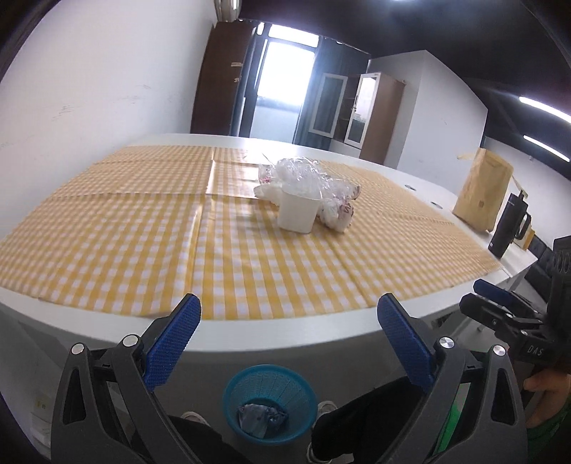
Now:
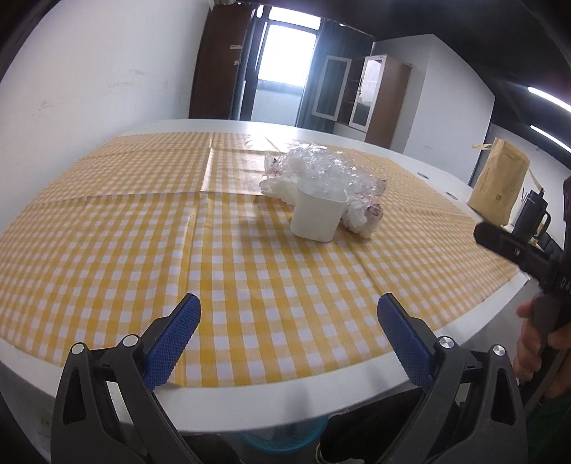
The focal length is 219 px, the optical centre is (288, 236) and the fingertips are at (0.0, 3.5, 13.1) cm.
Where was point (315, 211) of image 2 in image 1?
[295, 208]
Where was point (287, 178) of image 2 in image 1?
[275, 184]
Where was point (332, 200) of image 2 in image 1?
[309, 198]
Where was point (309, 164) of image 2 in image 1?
[290, 171]
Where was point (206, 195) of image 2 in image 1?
[210, 196]
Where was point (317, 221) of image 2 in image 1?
[297, 216]
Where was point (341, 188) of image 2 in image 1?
[317, 190]
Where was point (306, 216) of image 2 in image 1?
[289, 212]
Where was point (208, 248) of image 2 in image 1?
[211, 233]
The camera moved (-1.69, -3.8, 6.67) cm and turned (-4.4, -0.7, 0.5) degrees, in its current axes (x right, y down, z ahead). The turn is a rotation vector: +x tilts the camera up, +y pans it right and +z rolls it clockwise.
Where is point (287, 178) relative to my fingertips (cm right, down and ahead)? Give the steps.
Same point in image 1: (275, 184)
Lens distortion: too large to triangulate
Estimated depth ≈ 31.0 cm
Right of the camera = (x - centre x) · depth / focal length = (287 - 288) · 31.0 / 219 = -0.1 cm
Down from the camera = (y - centre y) · depth / focal length = (178 - 236) · 31.0 / 219 = -8.2 cm
Offset = (right, down, depth) - fingertips = (-0.1, -8.2, 31.0) - (0.0, 3.5, 13.1) = (-0.1, -11.7, 17.9) cm
If I closed now, would that point be between the fingertips? no
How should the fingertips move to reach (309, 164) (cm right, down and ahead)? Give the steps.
Same point in image 1: (290, 171)
Lens distortion: too large to triangulate
Estimated depth ≈ 23.2 cm
Right of the camera ≈ 2.3 cm
Down from the camera ≈ -7.9 cm
Offset = (right, down, depth) - fingertips = (2.3, -7.9, 23.2) - (0.0, 3.5, 13.1) = (2.3, -11.4, 10.1) cm
If I closed now, would that point be between the fingertips? no
